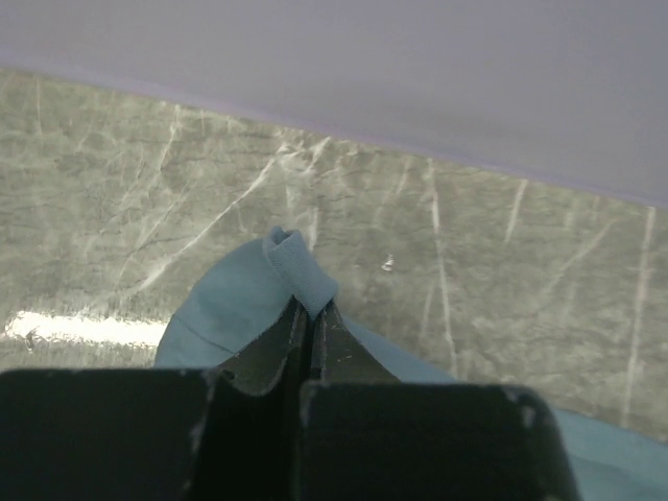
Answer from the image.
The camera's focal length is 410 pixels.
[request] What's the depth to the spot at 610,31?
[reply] 19.6 centimeters
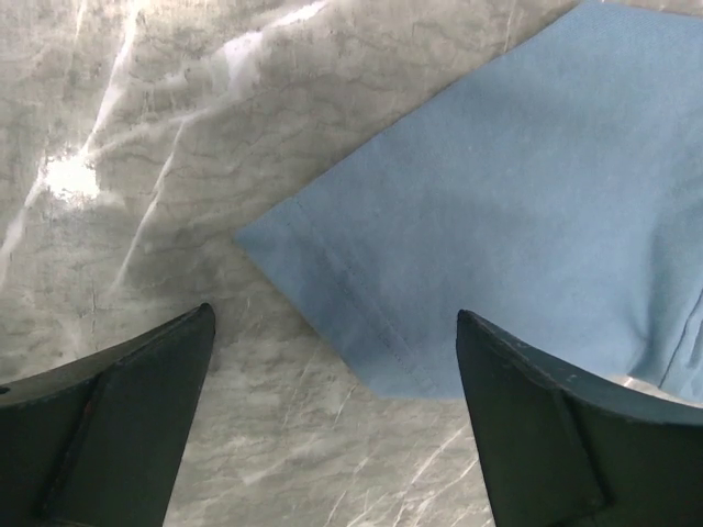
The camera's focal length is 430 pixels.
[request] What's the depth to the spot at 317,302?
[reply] 16.3 centimeters
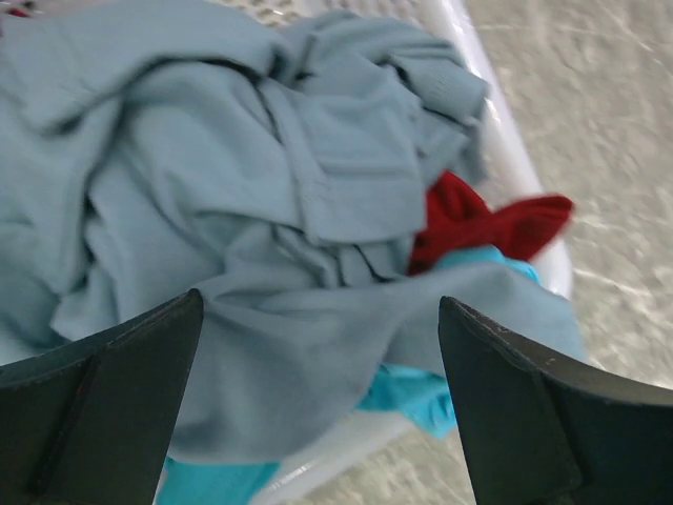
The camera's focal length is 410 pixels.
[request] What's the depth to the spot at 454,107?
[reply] 20.0 centimeters
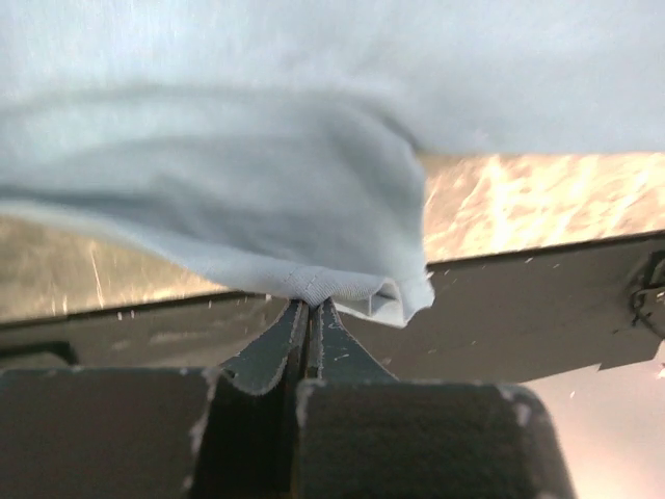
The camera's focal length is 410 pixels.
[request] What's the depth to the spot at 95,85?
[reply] 17.2 centimeters
